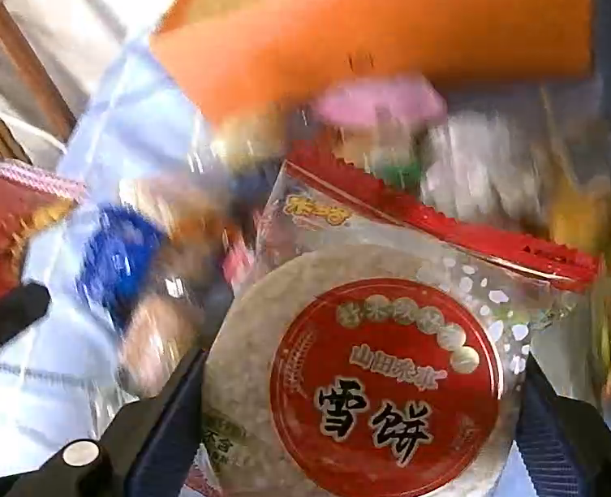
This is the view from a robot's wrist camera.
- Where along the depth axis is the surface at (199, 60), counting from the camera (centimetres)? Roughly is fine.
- around 41 cm
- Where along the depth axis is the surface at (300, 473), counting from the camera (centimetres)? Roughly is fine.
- around 10 cm
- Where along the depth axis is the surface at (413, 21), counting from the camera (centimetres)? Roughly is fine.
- around 34 cm
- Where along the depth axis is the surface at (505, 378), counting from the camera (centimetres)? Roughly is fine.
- around 10 cm
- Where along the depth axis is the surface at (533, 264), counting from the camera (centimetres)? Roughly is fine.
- around 11 cm
